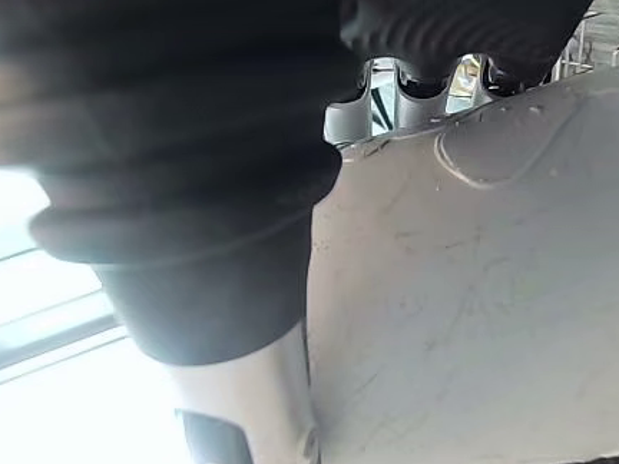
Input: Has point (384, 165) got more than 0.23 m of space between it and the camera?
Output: no
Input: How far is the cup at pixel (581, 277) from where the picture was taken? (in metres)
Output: The depth is 0.076 m.
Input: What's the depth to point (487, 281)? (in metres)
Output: Around 0.080 m.
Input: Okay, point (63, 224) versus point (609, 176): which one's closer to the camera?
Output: point (63, 224)
